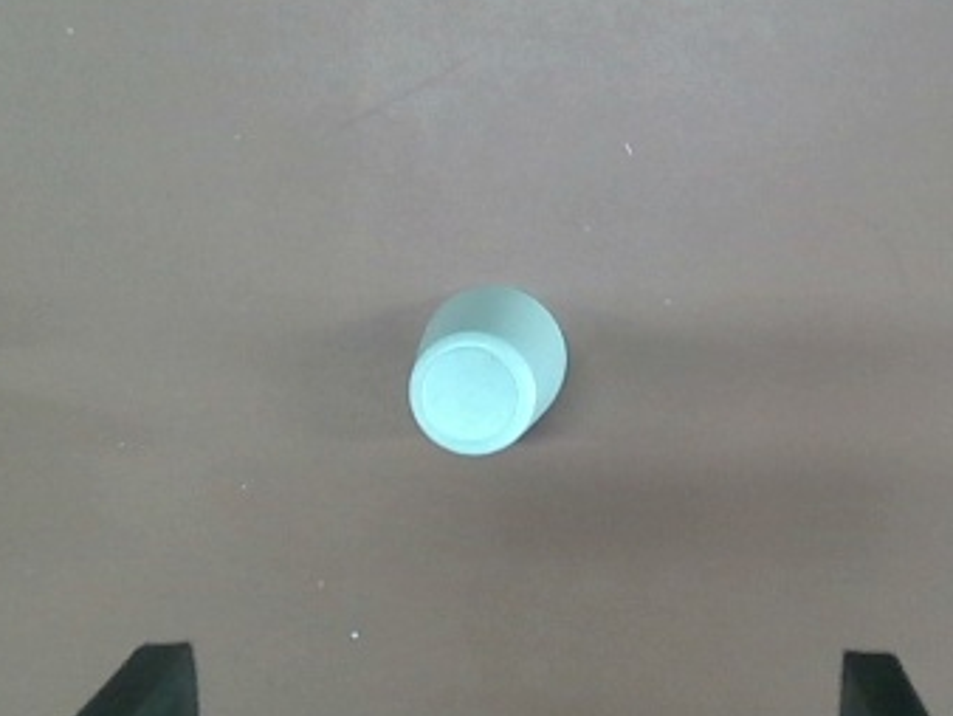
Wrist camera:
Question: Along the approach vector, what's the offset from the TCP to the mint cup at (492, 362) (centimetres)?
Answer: 31.4

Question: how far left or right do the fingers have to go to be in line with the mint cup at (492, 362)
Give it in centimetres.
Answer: left by 3.4

